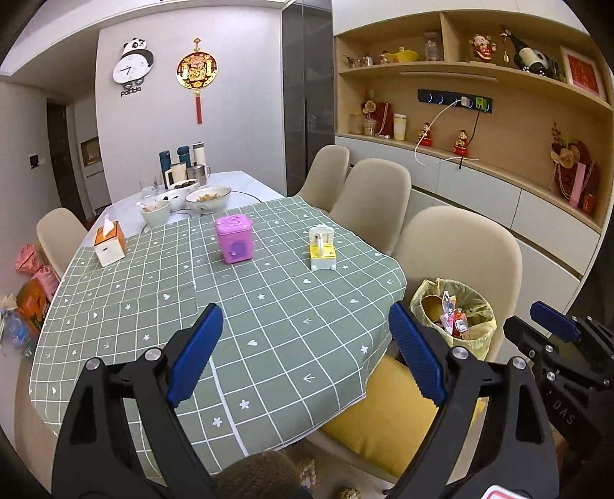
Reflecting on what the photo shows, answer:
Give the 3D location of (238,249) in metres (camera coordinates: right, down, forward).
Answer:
(-0.148, 0.010, 0.514)

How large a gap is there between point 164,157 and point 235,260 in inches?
38.30

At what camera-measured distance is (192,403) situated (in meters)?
0.242

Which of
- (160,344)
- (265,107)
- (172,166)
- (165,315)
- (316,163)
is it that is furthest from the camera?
(265,107)

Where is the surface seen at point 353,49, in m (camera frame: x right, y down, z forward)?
(0.341, -1.375, 1.209)

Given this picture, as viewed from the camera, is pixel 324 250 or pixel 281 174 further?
pixel 281 174

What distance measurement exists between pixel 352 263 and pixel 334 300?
131mm

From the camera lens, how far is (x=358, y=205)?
1.156m

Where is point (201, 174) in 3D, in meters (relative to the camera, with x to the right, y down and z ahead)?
(-0.544, -0.368, 1.118)

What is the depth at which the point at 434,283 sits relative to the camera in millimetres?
527

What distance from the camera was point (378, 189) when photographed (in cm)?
105.8

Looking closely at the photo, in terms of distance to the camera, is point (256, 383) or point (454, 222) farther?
point (454, 222)

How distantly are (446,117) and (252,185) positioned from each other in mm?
1142

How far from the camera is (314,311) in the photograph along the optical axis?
40.7cm

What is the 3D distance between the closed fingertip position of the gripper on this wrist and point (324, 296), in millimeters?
317

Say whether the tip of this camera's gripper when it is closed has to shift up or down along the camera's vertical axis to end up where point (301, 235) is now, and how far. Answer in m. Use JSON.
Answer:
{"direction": "up", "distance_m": 0.059}

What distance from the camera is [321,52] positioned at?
4.320 ft

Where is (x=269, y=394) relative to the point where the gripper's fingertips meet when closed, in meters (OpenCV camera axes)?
(-0.048, 0.167, 0.140)

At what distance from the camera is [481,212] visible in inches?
31.28

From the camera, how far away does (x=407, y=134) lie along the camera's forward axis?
1300mm

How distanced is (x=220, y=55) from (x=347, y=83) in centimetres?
121.8

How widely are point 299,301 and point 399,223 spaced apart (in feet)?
2.337

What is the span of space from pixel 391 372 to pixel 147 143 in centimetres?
227.6

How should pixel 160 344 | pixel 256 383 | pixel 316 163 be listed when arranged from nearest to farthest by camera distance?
1. pixel 256 383
2. pixel 160 344
3. pixel 316 163

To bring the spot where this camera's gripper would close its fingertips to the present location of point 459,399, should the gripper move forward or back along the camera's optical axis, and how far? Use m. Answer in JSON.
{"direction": "back", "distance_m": 0.082}

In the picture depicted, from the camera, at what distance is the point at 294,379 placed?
0.960ft

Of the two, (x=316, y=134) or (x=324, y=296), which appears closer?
(x=324, y=296)
